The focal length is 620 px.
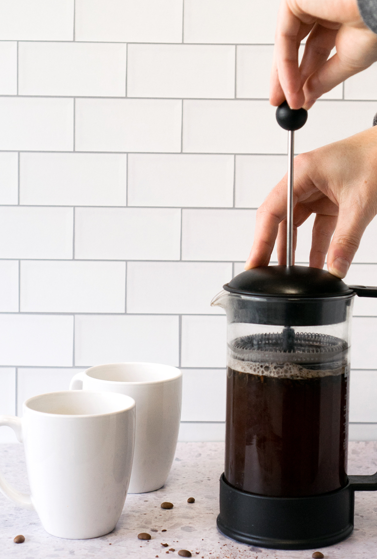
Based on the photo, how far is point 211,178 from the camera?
1095mm

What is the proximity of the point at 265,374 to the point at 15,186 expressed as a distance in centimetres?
65

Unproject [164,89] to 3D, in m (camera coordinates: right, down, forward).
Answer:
(-0.04, -0.33, 1.08)

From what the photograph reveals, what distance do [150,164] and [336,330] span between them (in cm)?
54

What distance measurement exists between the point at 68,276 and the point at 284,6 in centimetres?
62

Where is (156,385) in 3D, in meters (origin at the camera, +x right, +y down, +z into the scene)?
(-0.04, 0.13, 0.78)

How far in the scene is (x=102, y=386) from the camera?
2.57 ft

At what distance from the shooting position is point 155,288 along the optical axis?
1109 millimetres

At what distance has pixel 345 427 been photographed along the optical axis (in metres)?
0.69

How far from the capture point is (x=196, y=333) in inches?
43.9

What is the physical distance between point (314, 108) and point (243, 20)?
0.19 meters

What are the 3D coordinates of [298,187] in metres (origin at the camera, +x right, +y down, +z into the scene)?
(0.14, -0.11, 0.78)

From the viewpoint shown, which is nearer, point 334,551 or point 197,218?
point 334,551

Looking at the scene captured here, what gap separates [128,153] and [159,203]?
0.10m

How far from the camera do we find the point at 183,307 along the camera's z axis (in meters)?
1.11

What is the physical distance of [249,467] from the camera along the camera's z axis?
661mm

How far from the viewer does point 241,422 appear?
0.67 metres

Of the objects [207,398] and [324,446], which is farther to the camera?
[207,398]

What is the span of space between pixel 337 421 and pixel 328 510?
0.09 m

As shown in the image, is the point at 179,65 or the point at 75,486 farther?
the point at 179,65

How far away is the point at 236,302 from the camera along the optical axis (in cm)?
67
